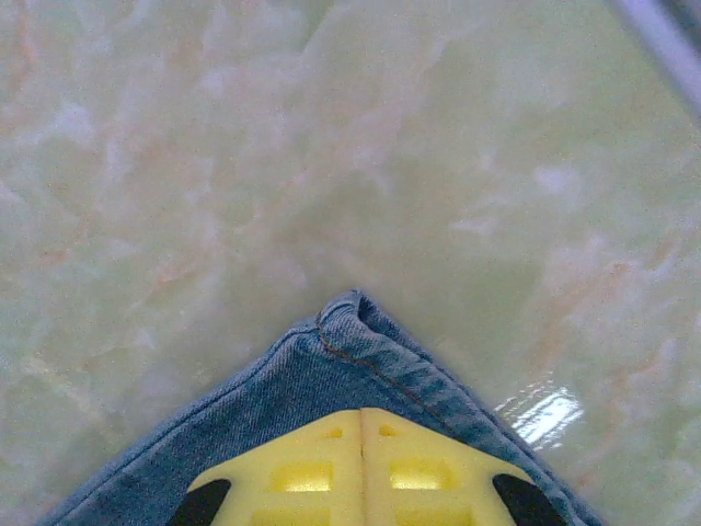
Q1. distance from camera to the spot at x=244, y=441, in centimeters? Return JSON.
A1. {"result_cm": 15.3}

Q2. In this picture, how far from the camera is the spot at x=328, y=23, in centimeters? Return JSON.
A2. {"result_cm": 13.2}

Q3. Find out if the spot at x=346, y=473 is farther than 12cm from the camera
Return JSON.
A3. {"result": false}

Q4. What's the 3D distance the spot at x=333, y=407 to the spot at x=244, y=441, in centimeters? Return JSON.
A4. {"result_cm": 3.5}

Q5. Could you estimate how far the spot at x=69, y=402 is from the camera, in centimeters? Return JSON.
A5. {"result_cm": 15.9}

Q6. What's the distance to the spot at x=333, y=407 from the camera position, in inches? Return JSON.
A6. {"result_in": 5.9}

